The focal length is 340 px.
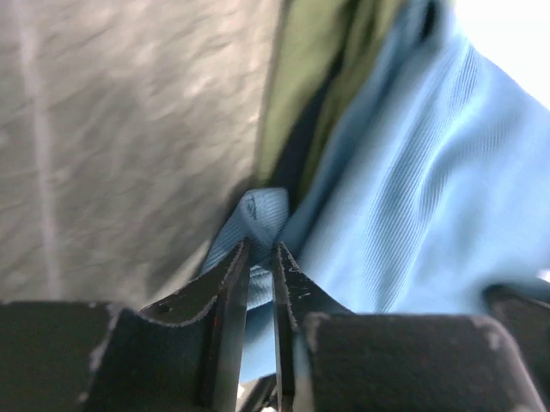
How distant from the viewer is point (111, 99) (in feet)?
0.27

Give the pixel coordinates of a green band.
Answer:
[301, 86]

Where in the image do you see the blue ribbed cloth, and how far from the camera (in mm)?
(403,197), 149 mm

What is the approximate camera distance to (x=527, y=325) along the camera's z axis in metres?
0.20

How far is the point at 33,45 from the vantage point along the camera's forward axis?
0.06 metres

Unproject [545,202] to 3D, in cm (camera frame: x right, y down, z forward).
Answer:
(14.6, -0.3, 17.8)

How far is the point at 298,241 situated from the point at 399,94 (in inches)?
2.98

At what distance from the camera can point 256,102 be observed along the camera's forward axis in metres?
0.14

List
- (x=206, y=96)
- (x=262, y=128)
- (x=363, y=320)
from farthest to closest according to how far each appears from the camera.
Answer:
(x=262, y=128)
(x=206, y=96)
(x=363, y=320)

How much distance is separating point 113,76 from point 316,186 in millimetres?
95

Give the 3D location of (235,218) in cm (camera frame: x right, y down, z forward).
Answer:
(-1.8, 0.5, 15.6)

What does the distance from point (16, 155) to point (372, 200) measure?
0.405ft

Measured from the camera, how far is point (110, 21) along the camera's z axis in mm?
73

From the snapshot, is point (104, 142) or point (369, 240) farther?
point (369, 240)

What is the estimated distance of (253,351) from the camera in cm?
17.0

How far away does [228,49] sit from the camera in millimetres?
111

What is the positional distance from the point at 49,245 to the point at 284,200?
104 mm

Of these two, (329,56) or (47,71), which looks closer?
(47,71)

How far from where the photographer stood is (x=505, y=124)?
0.16m
